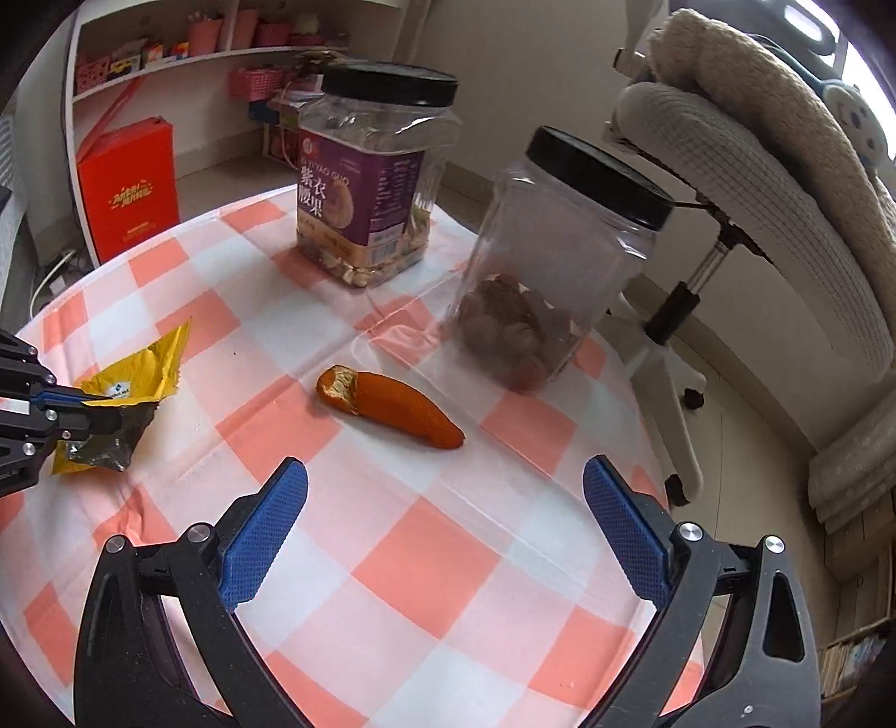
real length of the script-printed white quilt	Not visible
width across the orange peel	2.7 cm
